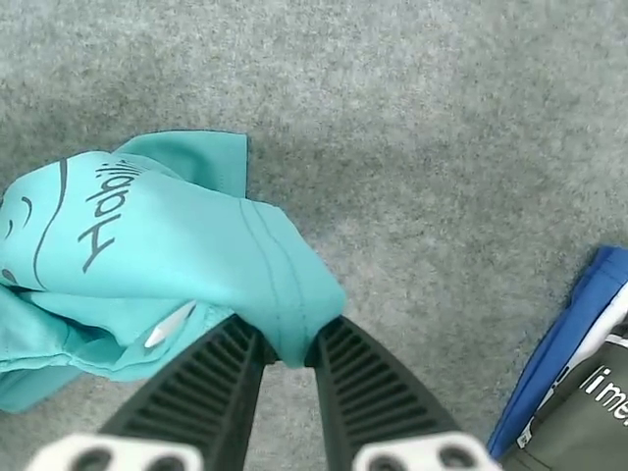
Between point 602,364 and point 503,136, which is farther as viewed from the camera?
point 503,136

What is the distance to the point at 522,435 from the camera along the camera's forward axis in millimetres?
274

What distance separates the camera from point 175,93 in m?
0.283

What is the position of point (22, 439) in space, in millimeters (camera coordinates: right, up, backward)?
(-188, -127, -273)

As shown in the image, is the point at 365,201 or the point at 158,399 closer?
the point at 158,399

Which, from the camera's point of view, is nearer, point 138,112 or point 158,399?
point 158,399

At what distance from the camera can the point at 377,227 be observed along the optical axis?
289 mm

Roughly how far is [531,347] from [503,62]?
0.191 meters

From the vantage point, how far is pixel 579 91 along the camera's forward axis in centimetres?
29.9

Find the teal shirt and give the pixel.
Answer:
(186, 266)

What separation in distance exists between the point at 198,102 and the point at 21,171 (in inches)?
4.62

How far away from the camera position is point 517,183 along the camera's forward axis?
295mm

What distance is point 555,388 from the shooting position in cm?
27.0

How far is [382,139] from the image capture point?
29.1cm

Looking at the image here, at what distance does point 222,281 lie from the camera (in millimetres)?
121

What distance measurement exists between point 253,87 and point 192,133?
5.0 cm

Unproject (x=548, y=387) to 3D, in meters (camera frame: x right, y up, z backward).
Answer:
(0.141, -0.095, -0.278)

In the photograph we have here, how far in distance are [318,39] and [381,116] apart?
6.4cm
